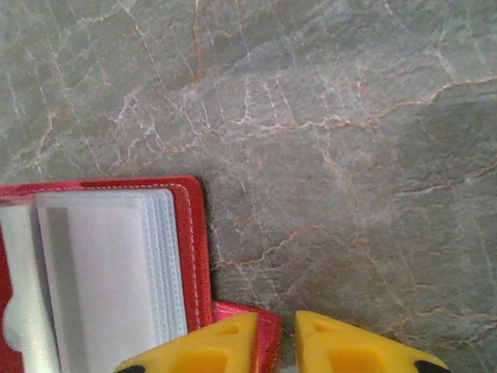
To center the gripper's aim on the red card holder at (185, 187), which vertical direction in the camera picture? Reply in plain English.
Up, in the image.
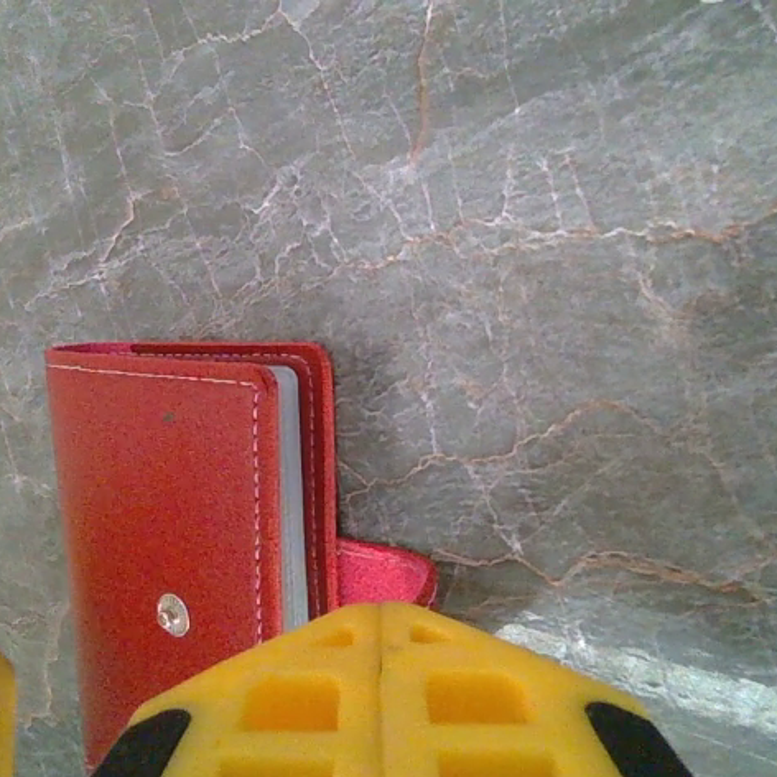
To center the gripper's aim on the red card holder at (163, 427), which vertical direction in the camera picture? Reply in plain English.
Up, in the image.
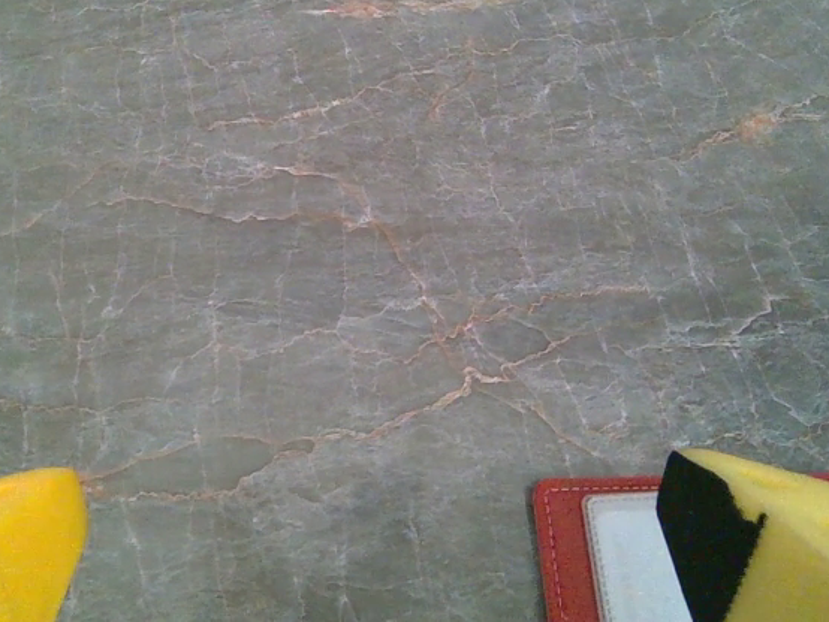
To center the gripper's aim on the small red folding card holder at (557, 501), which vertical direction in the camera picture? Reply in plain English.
Down, in the image.
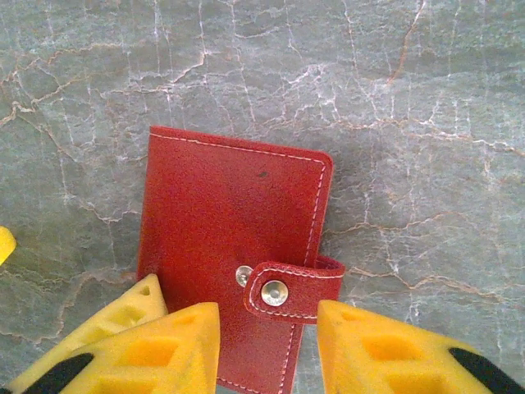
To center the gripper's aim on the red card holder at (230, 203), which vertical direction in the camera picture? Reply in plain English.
Up, in the image.
